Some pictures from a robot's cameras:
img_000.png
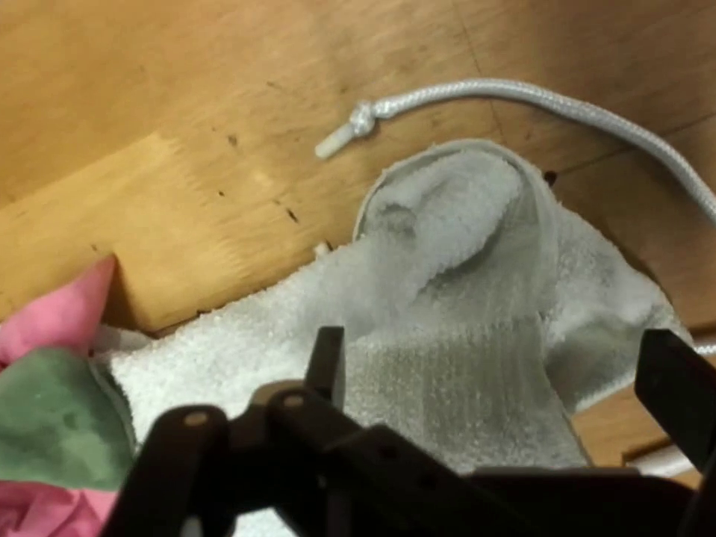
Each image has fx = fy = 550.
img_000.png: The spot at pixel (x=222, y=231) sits 235 millimeters from the camera.
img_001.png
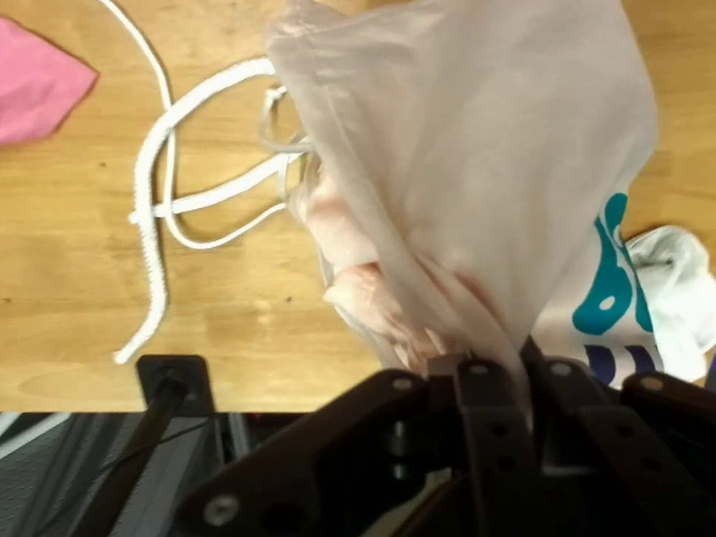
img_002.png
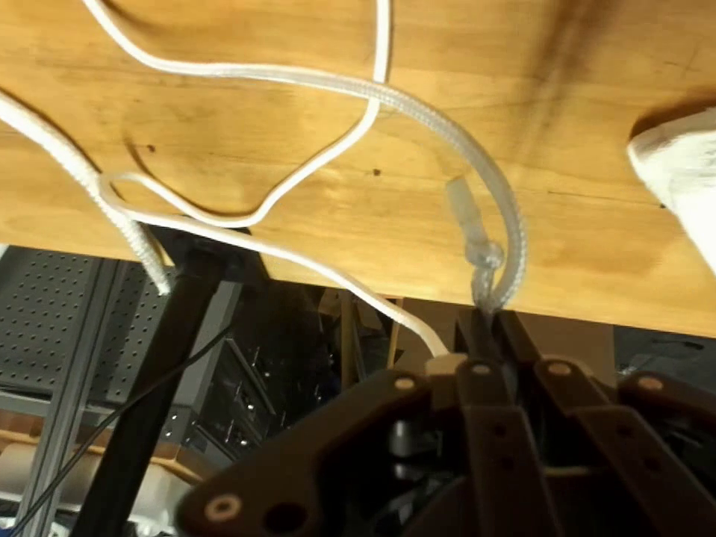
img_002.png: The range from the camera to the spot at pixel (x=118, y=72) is 293 millimeters.
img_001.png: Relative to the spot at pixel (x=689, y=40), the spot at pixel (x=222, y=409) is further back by 203 millimeters.
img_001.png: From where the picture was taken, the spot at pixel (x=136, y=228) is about 545 millimeters away.
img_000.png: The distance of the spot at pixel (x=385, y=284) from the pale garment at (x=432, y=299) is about 17 millimeters.
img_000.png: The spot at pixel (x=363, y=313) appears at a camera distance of 189 millimeters.
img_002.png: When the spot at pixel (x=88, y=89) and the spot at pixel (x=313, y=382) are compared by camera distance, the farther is the spot at pixel (x=313, y=382).
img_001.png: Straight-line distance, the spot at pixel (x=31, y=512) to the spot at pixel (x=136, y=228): 836 millimeters.
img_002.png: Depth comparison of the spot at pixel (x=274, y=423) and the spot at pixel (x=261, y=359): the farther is the spot at pixel (x=274, y=423).
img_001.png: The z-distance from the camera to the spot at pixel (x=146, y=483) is 1296 millimeters.
